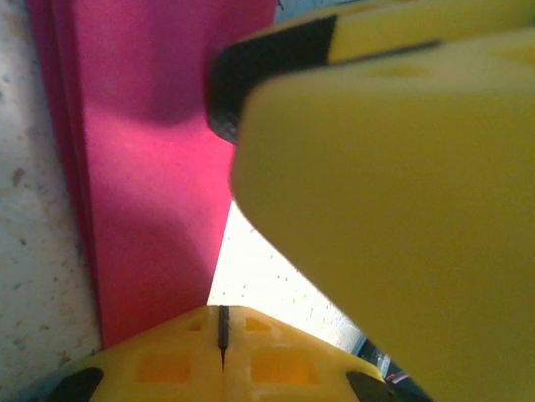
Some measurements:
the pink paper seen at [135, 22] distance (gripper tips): 70 millimeters.
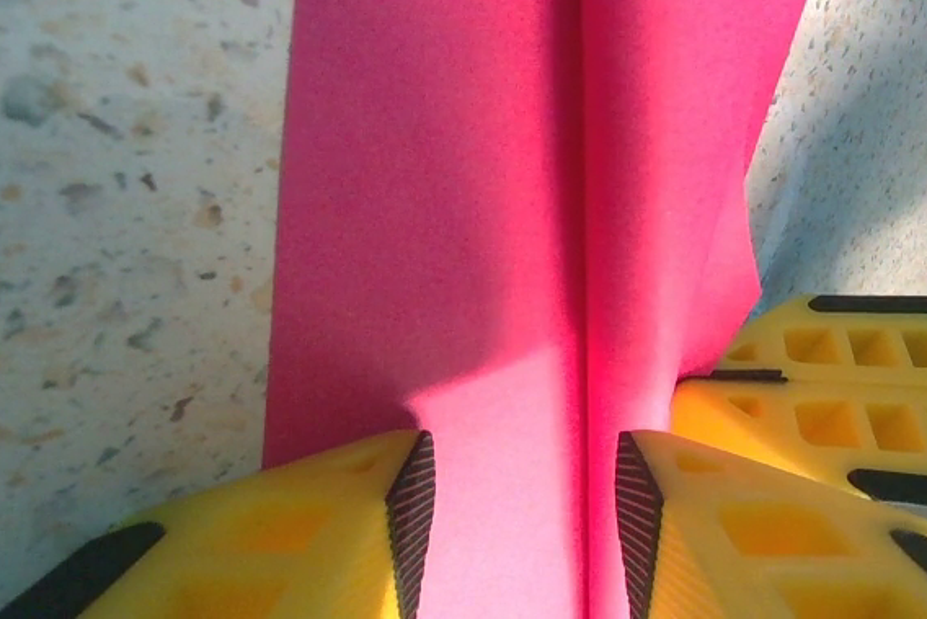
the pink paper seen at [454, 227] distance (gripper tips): 37 millimeters.
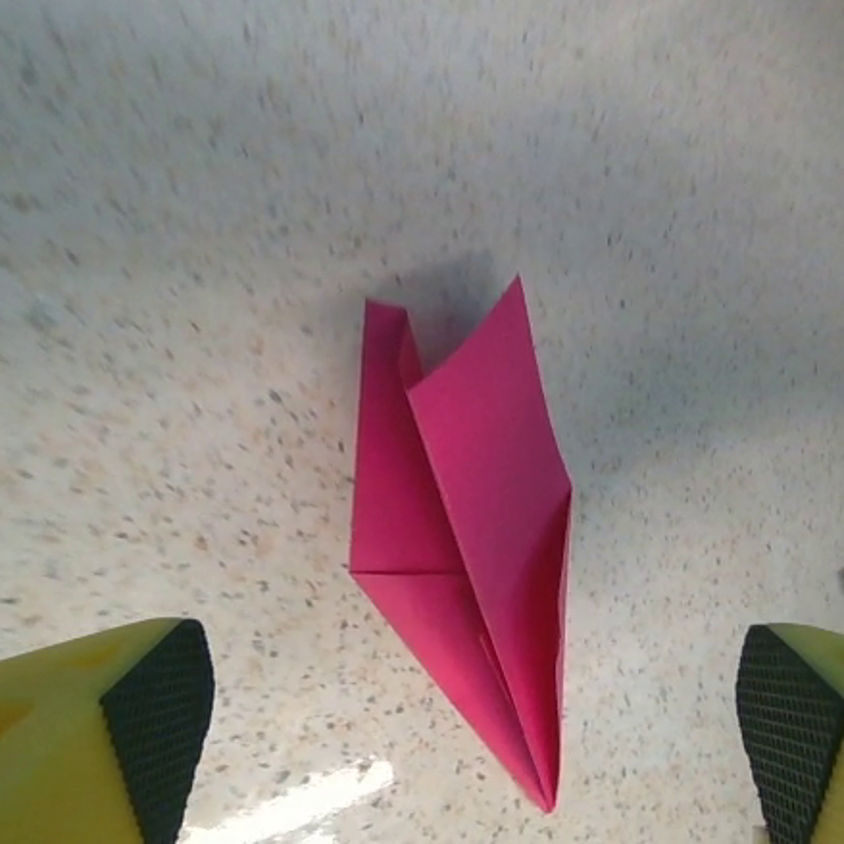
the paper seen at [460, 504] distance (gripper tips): 162 millimeters.
